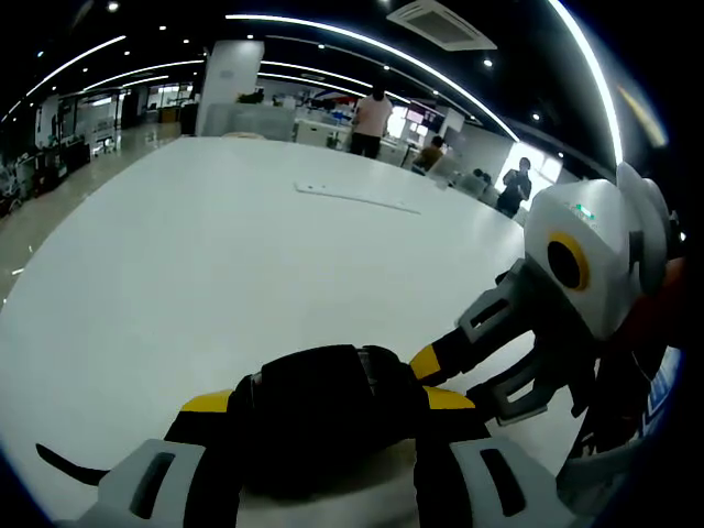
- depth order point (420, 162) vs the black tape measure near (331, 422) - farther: point (420, 162)
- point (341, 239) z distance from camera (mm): 319
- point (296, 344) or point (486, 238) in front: point (296, 344)
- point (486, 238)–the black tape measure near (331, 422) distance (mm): 718
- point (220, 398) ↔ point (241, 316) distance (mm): 104
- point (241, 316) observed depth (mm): 179
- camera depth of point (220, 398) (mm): 81
